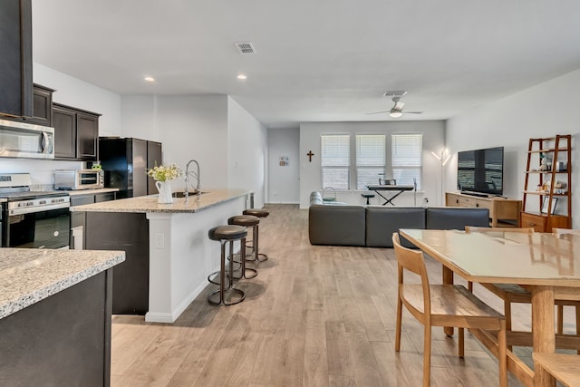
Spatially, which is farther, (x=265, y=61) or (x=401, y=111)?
(x=401, y=111)

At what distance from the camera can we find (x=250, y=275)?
3543 millimetres

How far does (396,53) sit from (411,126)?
18.7ft

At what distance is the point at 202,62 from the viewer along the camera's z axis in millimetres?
4195

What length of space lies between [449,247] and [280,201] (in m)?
9.49

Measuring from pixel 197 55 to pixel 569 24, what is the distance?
4.20 metres

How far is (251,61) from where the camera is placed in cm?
411

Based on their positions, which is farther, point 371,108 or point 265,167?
point 265,167

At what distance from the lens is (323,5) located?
2.75 meters

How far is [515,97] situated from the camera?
588 cm

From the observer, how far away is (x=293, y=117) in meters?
8.45

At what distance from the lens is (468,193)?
715 centimetres

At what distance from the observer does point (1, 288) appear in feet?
2.48

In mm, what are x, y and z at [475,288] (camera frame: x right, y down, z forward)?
(1924, 988, 3092)

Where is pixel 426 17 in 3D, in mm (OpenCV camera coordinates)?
(1350, -1740, 2947)

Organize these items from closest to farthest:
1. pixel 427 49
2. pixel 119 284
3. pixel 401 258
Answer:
pixel 401 258 < pixel 119 284 < pixel 427 49

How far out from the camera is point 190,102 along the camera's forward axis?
6.00 meters

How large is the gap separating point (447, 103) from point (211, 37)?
550 centimetres

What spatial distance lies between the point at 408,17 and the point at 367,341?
2.99 metres

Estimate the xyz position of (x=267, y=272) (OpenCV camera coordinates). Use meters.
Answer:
(-0.27, 0.96, 3.64)

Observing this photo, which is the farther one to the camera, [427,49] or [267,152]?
[267,152]

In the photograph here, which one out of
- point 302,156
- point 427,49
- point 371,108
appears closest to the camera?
point 427,49

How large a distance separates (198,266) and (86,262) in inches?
83.8
